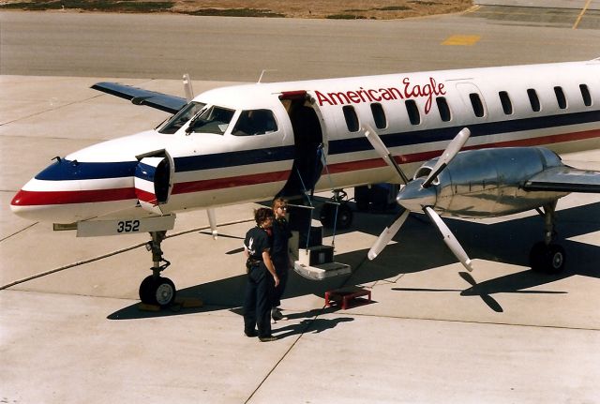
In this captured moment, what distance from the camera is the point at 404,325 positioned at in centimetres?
1403

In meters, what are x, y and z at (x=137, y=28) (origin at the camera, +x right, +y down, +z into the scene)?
(-8.25, -8.80, 48.91)

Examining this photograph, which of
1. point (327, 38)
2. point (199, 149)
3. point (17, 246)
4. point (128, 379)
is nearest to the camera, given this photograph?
point (128, 379)

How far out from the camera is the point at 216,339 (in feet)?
44.3

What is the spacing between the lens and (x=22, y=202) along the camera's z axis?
14.1 metres

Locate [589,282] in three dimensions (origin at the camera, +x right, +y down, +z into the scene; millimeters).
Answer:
(4792, 1336, 15969)

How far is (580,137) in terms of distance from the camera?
1925 centimetres

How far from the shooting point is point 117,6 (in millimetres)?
57094

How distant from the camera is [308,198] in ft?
53.0

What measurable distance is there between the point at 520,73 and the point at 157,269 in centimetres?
851

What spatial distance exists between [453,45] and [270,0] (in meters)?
20.1

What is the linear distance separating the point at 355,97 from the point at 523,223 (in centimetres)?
497

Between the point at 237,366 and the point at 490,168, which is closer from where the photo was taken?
the point at 237,366

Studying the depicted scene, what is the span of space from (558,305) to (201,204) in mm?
5786

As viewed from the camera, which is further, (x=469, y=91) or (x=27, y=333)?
(x=469, y=91)

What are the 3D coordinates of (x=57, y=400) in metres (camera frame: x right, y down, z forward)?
(-2.92, 2.39, 11.61)

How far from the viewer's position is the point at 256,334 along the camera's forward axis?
45.1 feet

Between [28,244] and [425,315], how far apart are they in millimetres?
7707

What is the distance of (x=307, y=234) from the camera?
51.2ft

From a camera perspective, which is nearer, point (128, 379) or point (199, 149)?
point (128, 379)

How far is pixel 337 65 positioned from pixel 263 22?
1363 cm

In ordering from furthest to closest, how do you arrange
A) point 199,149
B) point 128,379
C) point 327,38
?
point 327,38 > point 199,149 > point 128,379

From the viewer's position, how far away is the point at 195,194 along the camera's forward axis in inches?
590
